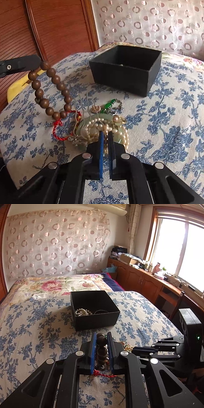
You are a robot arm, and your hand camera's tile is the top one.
From the camera, how far is the pale jade disc located at 120,137?
[1] 28 centimetres
[2] 13 centimetres

[2]

Taking depth into account, what's the distance between the point at 80,48 and the metal hair comb located at 83,113?
[1] 118 centimetres
[2] 72 centimetres

[1]

How far into the scene is the metal hair comb located at 83,113, counting from the camera?
[1] 19 centimetres
[2] 42 centimetres

[1]

